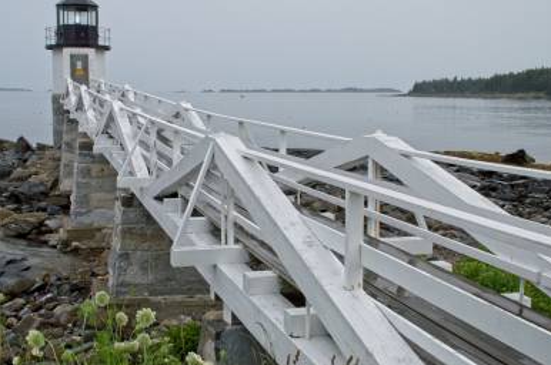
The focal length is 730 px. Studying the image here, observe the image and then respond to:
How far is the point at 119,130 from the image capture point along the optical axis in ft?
38.2

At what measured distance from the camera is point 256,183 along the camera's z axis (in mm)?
4681

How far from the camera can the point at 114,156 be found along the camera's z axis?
40.2ft

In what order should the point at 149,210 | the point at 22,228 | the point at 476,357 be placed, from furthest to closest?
the point at 22,228 > the point at 149,210 > the point at 476,357

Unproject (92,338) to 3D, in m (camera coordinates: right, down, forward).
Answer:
(-2.15, 1.84, 8.48)

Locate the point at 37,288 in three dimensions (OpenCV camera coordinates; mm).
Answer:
(-3873, 1735, 11702)

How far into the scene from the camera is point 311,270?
3.84 m

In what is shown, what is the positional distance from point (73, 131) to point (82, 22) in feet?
40.7

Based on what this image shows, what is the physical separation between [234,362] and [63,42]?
3394 centimetres

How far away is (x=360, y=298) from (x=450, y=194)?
189 cm

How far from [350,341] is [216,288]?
229 cm

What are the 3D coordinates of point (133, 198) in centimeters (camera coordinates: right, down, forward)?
(-189, 22, 962)

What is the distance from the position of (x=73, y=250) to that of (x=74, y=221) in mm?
783

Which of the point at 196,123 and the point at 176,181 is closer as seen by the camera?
the point at 176,181

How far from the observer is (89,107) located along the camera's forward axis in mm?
17408

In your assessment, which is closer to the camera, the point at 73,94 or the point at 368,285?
the point at 368,285

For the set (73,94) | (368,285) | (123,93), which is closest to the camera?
(368,285)

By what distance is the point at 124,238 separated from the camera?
362 inches

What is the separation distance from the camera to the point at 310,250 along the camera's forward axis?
4.00 meters

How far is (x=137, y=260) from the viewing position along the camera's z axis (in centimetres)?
924

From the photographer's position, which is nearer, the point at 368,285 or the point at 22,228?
the point at 368,285

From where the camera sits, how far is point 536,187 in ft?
74.8

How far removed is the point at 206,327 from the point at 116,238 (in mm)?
4708
